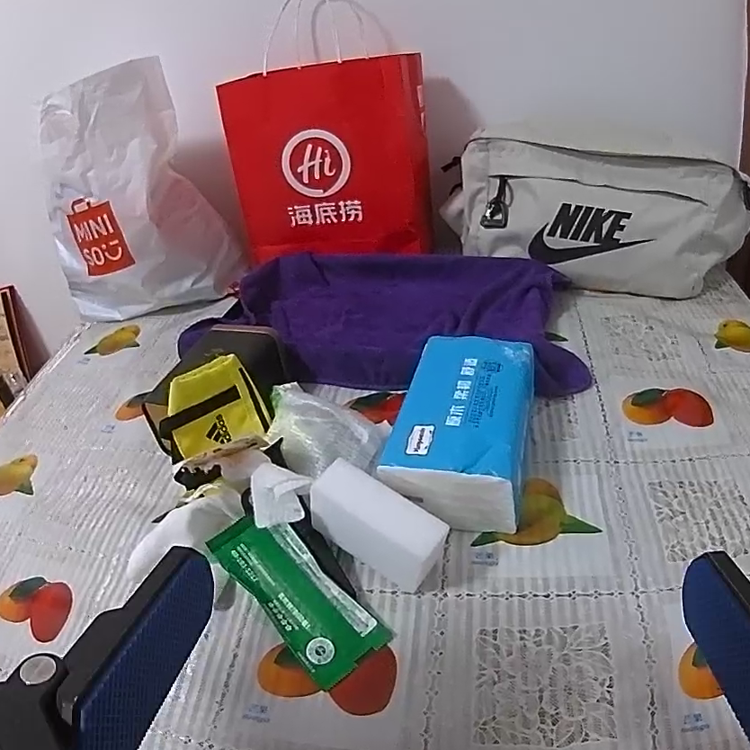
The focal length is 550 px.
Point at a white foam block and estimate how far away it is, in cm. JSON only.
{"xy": [359, 514], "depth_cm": 30.7}
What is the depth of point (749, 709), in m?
0.072
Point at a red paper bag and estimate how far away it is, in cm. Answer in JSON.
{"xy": [325, 141], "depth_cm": 57.9}
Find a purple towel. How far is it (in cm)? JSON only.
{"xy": [354, 320], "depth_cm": 59.1}
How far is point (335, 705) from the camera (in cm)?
27.0
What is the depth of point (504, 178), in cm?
61.2
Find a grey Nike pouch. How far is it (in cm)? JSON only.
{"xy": [624, 210], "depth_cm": 57.8}
